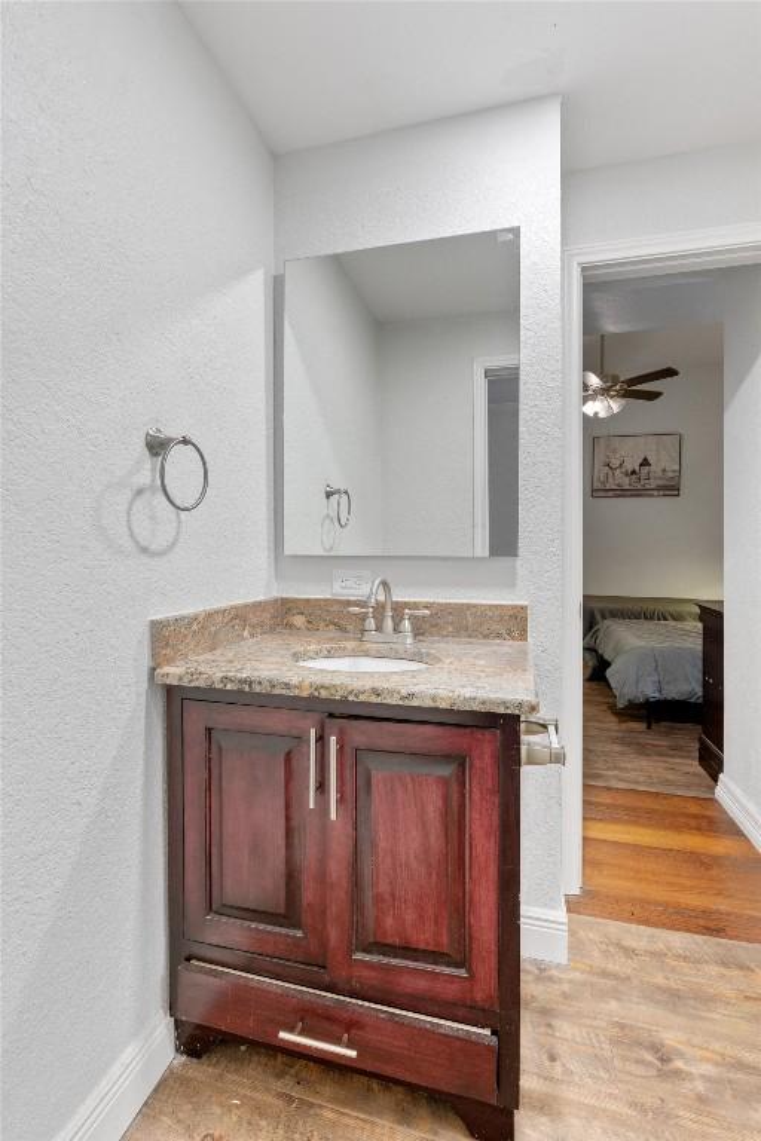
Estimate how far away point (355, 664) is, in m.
1.786
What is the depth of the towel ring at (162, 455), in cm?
139.2
